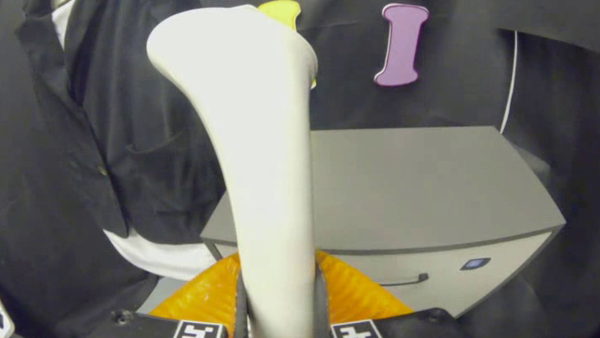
[INFO] estimated depth of point (381, 33): 672 mm
[INFO] range to point (385, 43): 691 mm
[INFO] depth at point (386, 236): 317 mm
[INFO] nearest to cam (point (467, 116)|point (427, 26)): point (427, 26)
[INFO] point (426, 59) camera depth: 726 mm
[INFO] measured depth of point (323, 33): 674 mm
